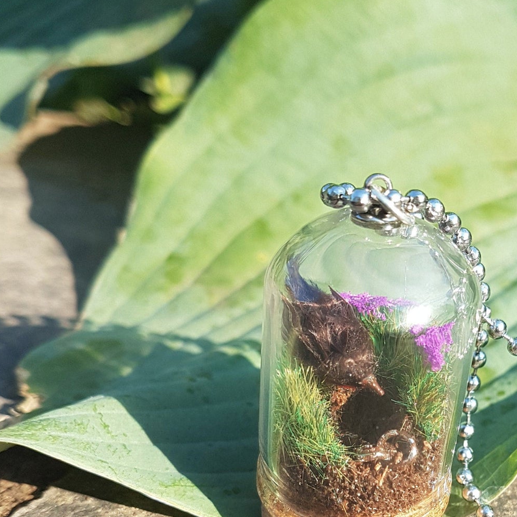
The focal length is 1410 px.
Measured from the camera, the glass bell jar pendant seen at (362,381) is 0.153m away.
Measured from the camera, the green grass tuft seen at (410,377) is 0.155m away.
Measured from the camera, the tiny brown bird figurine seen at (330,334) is 0.153m away.
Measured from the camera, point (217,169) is 0.209m away.
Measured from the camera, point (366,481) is 0.155m away.
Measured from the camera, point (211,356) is 0.189m away.
